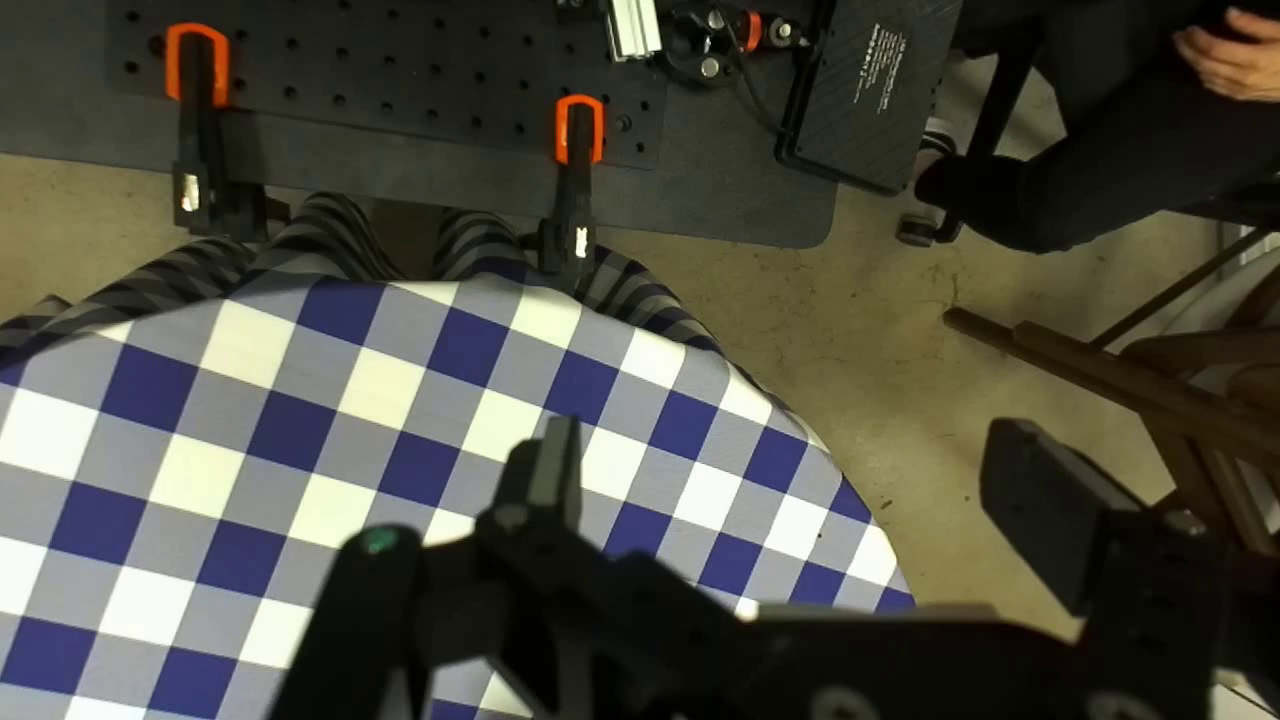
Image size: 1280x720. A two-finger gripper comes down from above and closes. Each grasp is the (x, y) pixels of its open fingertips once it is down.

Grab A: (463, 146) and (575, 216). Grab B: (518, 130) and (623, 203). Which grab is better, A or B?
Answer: B

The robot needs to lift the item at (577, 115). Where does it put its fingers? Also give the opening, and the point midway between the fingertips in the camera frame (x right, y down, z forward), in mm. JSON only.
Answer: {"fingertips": [[573, 83], [582, 224]], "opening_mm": 87, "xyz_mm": [-40, -131, 466]}

